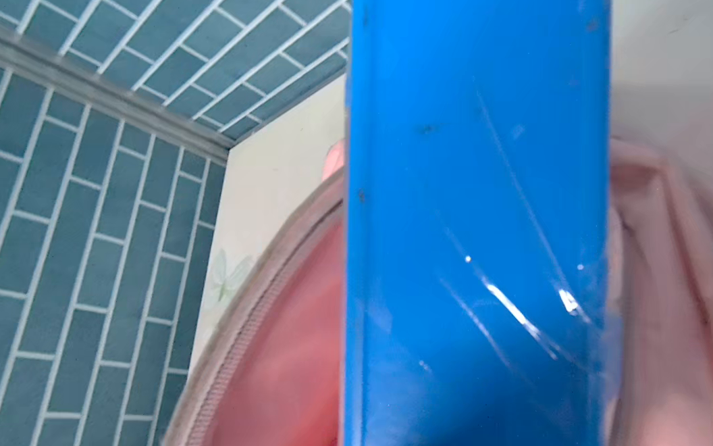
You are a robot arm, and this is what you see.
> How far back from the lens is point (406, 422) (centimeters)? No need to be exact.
Close to 8 centimeters.
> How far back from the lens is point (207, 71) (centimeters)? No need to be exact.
Somewhere near 71 centimeters.
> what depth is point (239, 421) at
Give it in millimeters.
165 millimeters or so.
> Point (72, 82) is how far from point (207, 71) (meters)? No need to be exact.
That's roughly 0.18 meters.
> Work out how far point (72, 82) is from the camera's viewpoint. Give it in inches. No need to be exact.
The camera is 29 inches from point (72, 82).
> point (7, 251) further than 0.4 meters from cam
Yes
